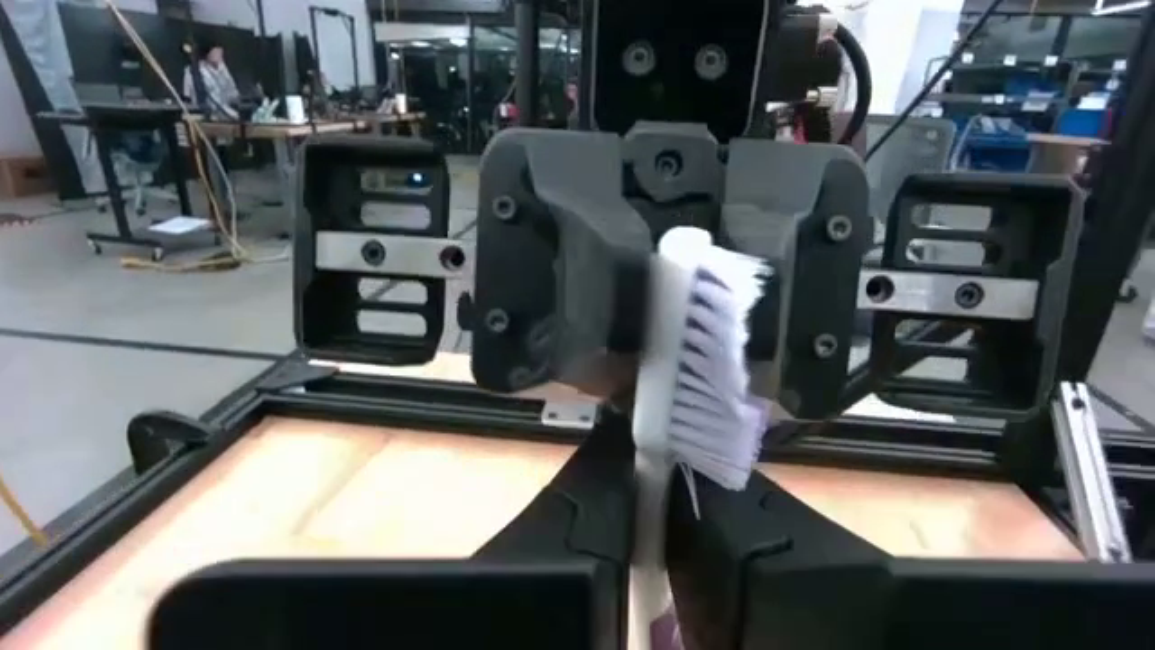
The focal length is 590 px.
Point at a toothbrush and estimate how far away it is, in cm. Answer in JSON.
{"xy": [699, 421], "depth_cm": 8.0}
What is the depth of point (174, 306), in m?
3.206
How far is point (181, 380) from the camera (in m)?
2.456
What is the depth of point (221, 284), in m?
3.579
